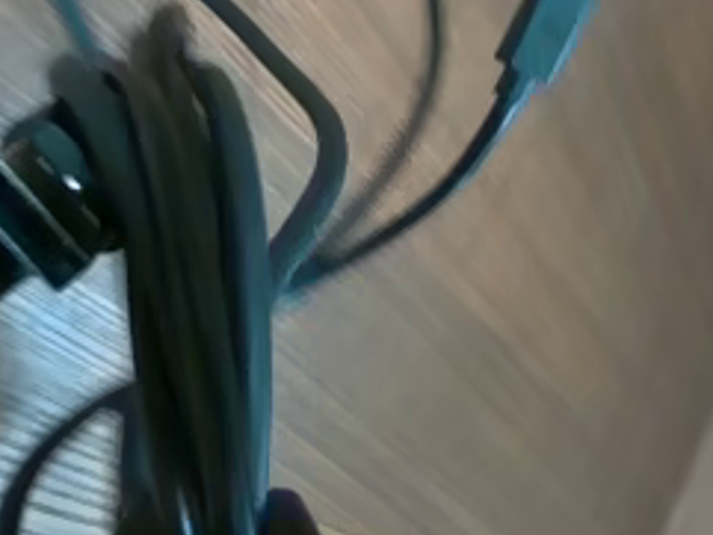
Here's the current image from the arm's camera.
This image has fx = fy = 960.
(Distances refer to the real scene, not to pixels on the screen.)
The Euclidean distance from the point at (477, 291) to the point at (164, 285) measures 15.3 inches.
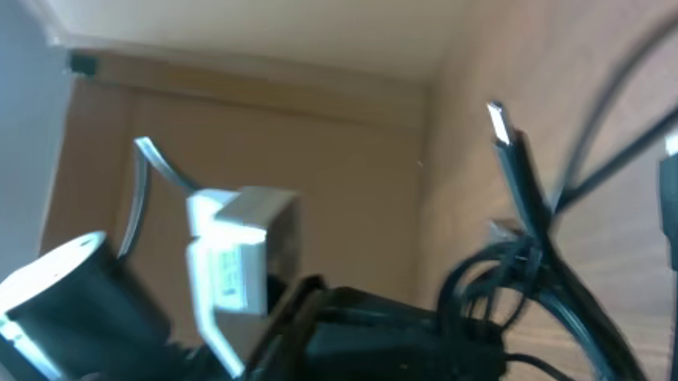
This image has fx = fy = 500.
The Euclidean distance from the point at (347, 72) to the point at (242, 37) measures 8.8 inches.
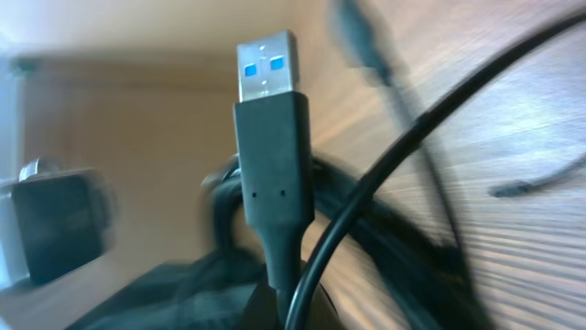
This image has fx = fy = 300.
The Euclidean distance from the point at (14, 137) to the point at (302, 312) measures 45.5 inches.
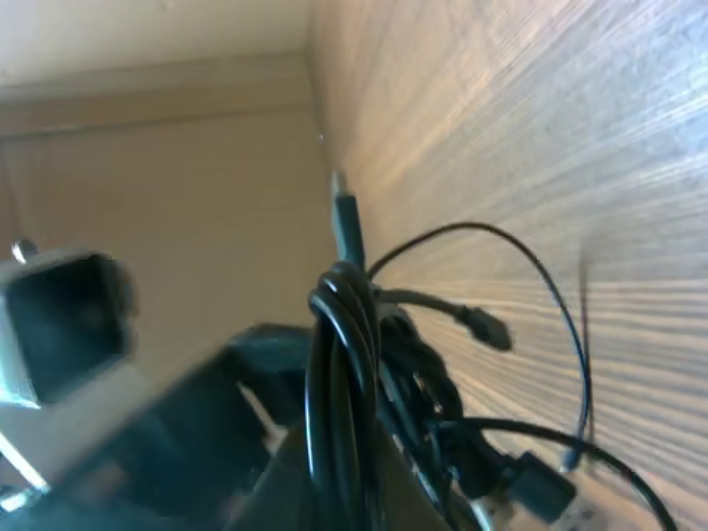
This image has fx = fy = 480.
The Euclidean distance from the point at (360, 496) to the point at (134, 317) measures 37.4 inches.
